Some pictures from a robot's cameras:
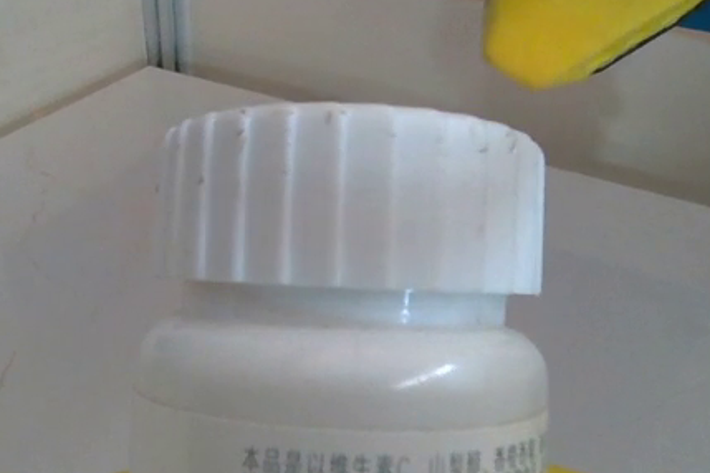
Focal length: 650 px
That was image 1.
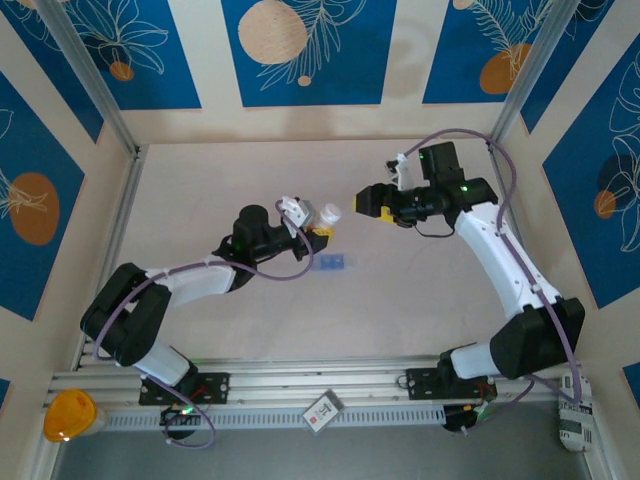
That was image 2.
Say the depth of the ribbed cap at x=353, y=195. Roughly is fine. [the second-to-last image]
52 millimeters
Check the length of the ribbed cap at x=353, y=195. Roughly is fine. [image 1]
38 millimeters
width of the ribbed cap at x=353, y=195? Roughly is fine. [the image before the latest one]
15 millimeters
